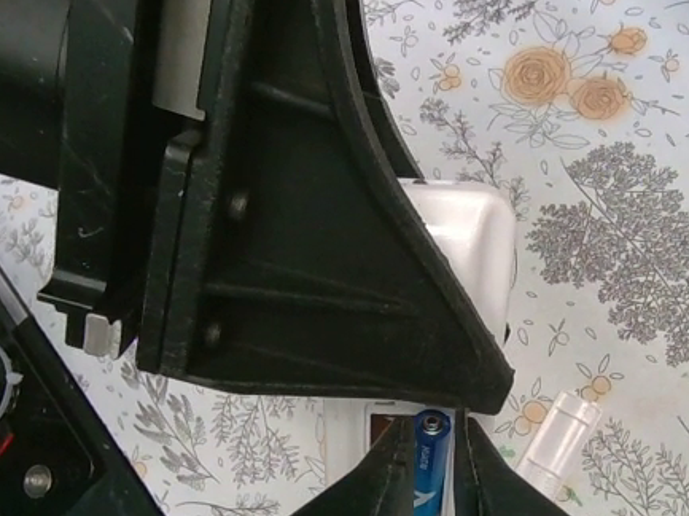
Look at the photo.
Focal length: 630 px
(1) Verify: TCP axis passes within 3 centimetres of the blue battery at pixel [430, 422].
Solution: Yes
